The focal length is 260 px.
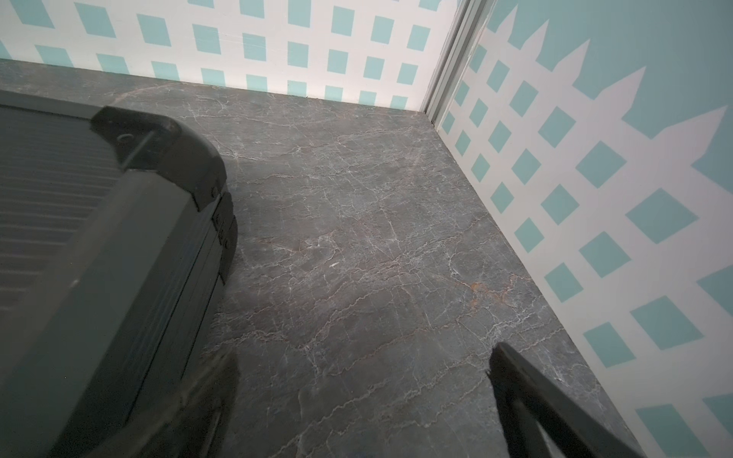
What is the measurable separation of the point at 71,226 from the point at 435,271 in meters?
0.227

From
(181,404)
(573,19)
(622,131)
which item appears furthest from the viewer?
(573,19)

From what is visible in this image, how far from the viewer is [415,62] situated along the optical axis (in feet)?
1.398

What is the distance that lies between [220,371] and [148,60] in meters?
0.444

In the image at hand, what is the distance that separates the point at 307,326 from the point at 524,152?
317 millimetres

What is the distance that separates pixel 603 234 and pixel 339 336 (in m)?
0.260

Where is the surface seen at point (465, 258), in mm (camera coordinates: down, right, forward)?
(34, 104, 253)

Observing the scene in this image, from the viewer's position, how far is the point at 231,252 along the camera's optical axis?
7.42 inches

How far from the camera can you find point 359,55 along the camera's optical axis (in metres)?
0.404

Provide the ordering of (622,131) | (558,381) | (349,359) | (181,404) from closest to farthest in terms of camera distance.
(181,404) < (349,359) < (558,381) < (622,131)

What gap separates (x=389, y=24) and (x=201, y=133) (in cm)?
30.2

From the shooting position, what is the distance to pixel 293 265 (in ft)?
0.682

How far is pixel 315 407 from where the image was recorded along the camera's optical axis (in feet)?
0.499

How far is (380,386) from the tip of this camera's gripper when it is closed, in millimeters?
88

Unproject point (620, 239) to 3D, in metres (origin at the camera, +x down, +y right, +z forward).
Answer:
(0.015, 0.233, 0.229)

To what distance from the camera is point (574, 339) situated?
26.5 centimetres

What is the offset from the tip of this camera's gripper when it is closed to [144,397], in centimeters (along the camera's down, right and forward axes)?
(1.3, -8.4, 0.4)

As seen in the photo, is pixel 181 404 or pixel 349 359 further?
pixel 349 359

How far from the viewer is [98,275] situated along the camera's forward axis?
82 mm

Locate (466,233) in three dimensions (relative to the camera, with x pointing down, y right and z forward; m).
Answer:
(0.012, 0.115, 0.276)

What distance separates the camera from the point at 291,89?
420 millimetres

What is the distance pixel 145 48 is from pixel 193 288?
384 mm

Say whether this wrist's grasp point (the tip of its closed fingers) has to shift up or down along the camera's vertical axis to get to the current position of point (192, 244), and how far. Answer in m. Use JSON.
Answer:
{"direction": "up", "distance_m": 0.040}

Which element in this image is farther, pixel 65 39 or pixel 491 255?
pixel 65 39

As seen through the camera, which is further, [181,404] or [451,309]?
[451,309]

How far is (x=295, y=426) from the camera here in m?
0.145

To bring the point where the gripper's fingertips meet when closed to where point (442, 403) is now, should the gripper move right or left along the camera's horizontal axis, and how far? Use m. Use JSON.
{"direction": "right", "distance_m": 0.054}
